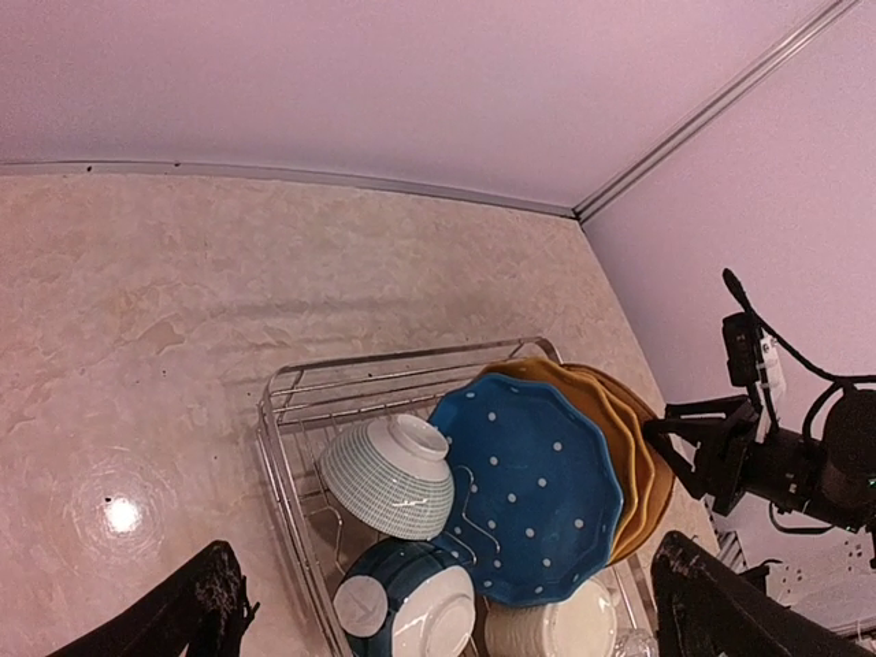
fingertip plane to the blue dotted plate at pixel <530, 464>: 22.2 cm
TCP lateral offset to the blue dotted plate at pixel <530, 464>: right by 7.2 cm
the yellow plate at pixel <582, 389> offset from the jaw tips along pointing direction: 24.5 cm
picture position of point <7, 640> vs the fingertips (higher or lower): lower
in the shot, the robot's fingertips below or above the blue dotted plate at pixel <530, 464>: below
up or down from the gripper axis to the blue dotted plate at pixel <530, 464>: down
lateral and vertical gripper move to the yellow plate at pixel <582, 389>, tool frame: right by 11.2 cm, then down by 11.5 cm
